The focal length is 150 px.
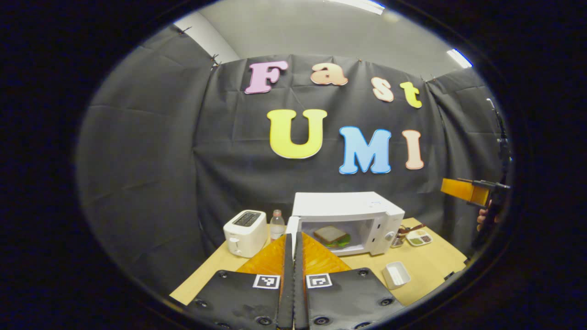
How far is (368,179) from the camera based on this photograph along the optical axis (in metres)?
0.851

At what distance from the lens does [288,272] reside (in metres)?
0.072

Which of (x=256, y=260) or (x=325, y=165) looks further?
(x=325, y=165)

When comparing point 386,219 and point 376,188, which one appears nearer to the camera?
point 386,219

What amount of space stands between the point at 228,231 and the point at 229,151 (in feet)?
1.718

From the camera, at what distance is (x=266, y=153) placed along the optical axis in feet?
2.690

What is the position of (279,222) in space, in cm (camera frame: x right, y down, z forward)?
(-5.8, 26.2, 58.5)

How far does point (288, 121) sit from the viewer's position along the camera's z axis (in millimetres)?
826

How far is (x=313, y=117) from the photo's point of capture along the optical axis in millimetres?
826

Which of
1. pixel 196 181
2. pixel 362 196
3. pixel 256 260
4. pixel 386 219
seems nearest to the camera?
pixel 256 260

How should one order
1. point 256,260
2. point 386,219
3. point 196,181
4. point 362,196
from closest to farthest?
point 256,260 < point 386,219 < point 362,196 < point 196,181

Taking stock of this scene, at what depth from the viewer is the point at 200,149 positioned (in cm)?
76.9

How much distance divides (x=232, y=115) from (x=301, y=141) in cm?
48.0

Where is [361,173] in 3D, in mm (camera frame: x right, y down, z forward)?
(426, 36, 856)

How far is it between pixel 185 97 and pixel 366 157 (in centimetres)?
122.3

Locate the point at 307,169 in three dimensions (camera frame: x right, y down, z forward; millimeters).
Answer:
(77, 6, 843)

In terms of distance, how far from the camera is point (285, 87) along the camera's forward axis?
82.1 cm

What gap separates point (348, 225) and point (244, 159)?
70.6 cm

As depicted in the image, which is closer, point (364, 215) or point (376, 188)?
point (364, 215)

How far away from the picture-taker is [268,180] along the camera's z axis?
820mm

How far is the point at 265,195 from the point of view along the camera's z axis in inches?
32.28

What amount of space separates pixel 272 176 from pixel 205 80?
938 millimetres

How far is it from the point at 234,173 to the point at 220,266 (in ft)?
1.905
